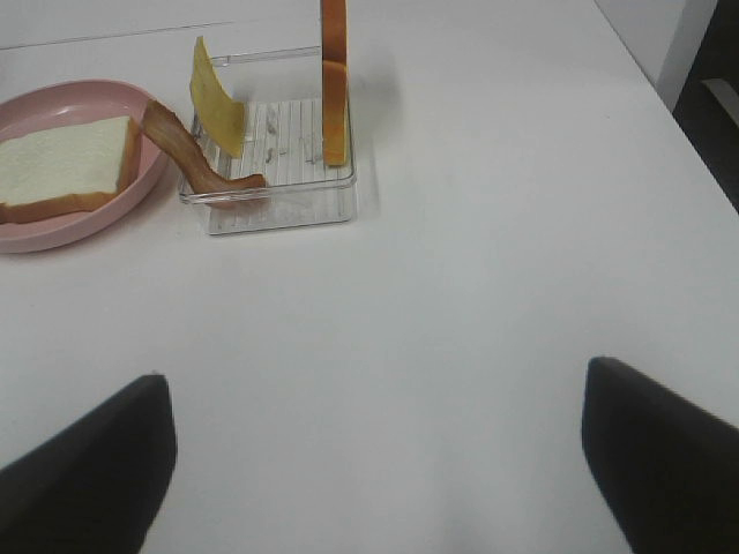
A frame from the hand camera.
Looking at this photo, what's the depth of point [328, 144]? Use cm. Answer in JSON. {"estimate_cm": 48.4}
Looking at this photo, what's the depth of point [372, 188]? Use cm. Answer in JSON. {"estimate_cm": 48.6}
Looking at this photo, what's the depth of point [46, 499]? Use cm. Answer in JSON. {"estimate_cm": 7.6}
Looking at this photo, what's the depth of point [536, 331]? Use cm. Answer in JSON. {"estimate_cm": 38.6}
